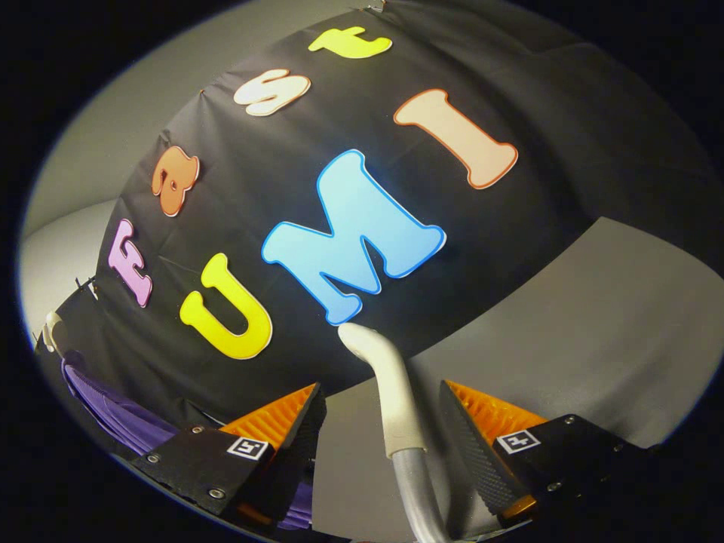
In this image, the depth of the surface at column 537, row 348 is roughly 17 centimetres.
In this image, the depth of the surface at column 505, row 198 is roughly 44 centimetres.
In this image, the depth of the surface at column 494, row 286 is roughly 49 centimetres.
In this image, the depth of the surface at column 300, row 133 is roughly 47 centimetres.
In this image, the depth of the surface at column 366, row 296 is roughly 53 centimetres.
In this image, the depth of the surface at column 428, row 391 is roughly 23 centimetres.
